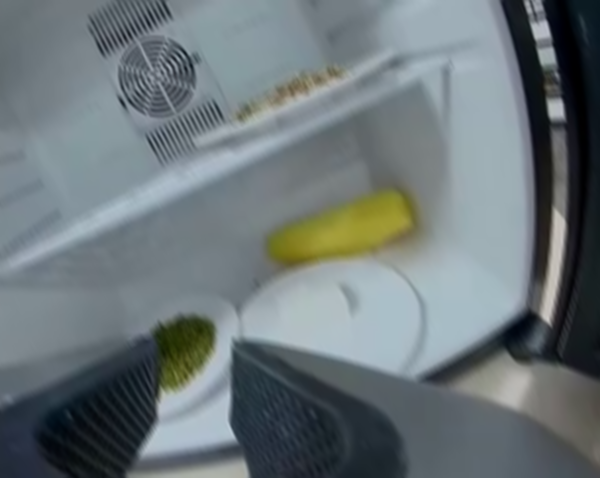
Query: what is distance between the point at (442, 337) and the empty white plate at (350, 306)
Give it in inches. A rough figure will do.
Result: 3 in.
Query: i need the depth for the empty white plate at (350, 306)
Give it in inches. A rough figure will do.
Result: 10 in.
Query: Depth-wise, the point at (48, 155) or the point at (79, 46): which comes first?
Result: The point at (79, 46).
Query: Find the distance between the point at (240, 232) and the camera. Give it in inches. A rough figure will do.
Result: 14 in.
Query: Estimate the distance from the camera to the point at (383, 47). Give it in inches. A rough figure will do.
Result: 8 in.
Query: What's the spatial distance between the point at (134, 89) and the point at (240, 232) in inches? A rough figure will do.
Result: 8 in.
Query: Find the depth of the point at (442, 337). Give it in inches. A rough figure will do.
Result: 9 in.
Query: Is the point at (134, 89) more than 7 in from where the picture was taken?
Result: Yes.
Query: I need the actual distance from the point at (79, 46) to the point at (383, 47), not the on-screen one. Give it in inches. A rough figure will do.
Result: 12 in.
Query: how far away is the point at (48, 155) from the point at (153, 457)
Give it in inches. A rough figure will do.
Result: 13 in.
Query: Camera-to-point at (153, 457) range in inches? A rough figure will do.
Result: 8 in.
